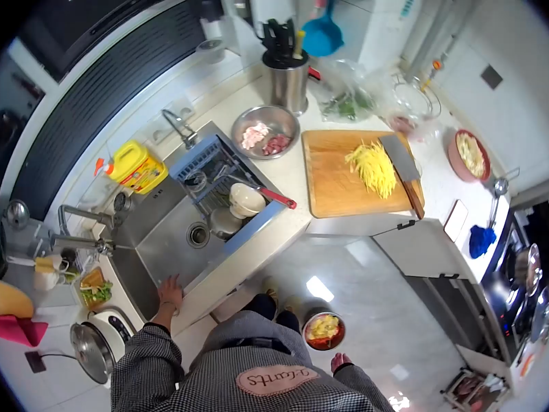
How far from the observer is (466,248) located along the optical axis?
0.544 metres

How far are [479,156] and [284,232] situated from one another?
33.03 inches

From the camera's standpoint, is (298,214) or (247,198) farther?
(247,198)

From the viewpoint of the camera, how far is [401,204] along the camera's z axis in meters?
0.572

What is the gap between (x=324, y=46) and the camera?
0.598 meters

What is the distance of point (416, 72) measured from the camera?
2.257ft

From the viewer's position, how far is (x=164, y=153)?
2.327 ft

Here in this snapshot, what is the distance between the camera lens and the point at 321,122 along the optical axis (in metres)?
0.694

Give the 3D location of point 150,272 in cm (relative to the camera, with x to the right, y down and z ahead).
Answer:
(-57.2, 29.3, 81.6)

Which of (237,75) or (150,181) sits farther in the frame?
(237,75)

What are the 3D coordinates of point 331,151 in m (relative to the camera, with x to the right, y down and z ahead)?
(0.177, -0.173, 0.637)

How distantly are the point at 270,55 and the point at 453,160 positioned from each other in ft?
2.587

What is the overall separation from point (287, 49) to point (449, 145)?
75.3cm

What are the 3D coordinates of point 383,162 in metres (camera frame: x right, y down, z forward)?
(0.338, -0.140, 0.590)

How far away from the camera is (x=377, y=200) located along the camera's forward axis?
583 millimetres

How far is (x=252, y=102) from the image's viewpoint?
0.743 m

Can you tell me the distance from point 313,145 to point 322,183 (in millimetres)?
133

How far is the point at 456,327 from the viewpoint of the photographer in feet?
2.666

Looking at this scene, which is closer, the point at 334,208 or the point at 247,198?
the point at 334,208

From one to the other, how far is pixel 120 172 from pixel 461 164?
1.251 meters

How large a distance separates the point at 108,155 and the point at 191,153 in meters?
0.327
